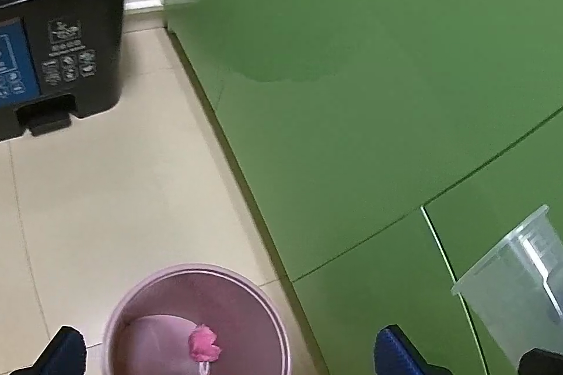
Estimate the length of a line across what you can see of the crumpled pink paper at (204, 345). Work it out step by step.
Physical span ≈ 6.1 cm
Edge pixels: (204, 325), (204, 363)
Span in pixels = 363 - 325 = 38 px
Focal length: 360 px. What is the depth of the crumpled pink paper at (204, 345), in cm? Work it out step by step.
Depth = focal length · physical span / span in pixels = 360 · 6.1 / 38 = 57.8 cm
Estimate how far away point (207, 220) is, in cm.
72.6
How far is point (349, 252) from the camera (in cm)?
46.8
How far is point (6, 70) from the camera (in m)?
0.512
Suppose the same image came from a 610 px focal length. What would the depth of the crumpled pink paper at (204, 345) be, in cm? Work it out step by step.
Depth = focal length · physical span / span in pixels = 610 · 6.1 / 38 = 97.9 cm
